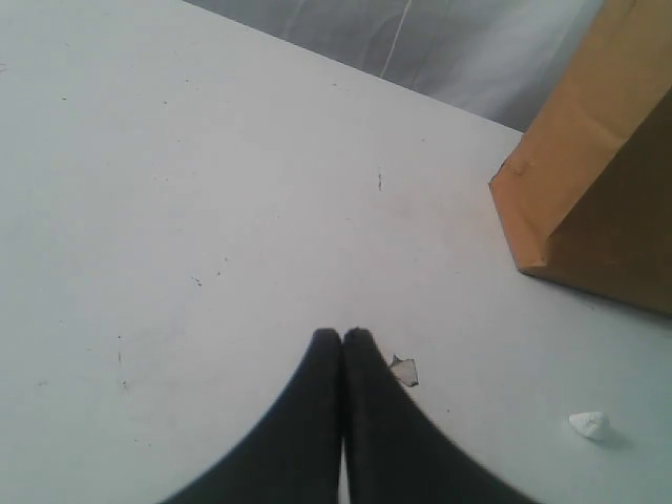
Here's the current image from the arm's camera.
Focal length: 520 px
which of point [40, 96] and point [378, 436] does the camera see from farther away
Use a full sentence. Seen from the camera, of point [40, 96] and point [378, 436] the further one is point [40, 96].
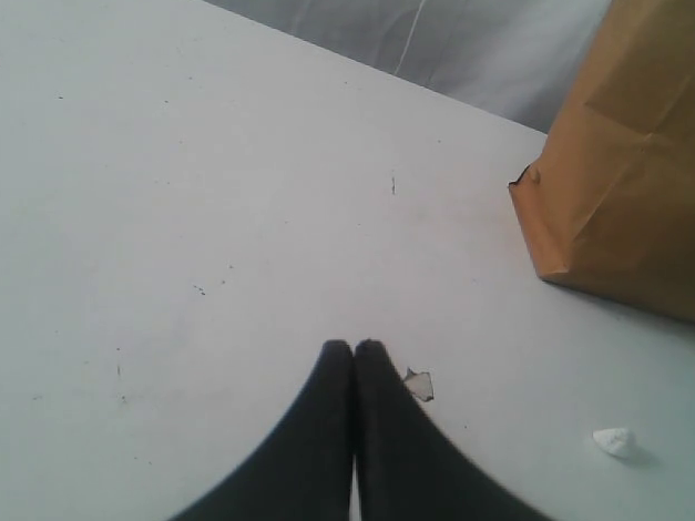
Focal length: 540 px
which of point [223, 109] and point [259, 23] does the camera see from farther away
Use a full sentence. Seen from the camera, of point [223, 109] and point [259, 23] the further one is point [259, 23].
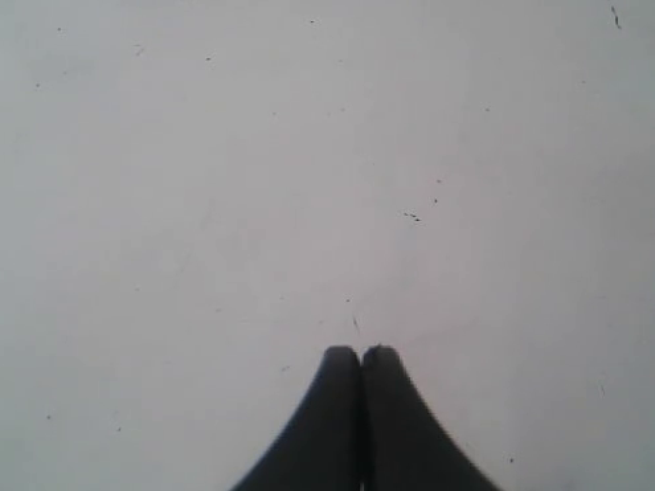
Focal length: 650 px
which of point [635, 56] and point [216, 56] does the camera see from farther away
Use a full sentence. Seen from the camera, of point [635, 56] and point [216, 56] the further one is point [216, 56].
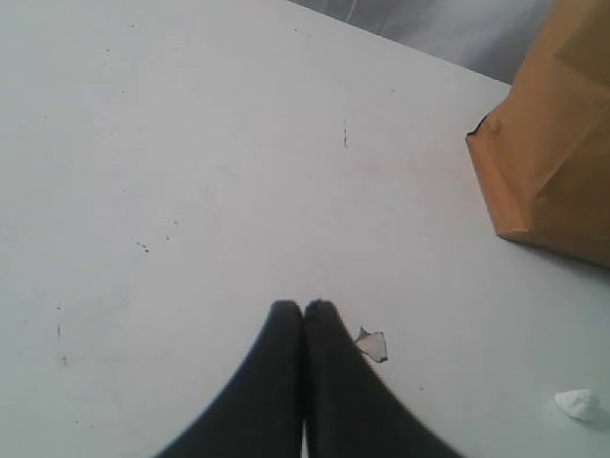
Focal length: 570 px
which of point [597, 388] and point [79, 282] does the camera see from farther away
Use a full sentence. Seen from the camera, of point [597, 388] and point [79, 282] the further one is point [597, 388].
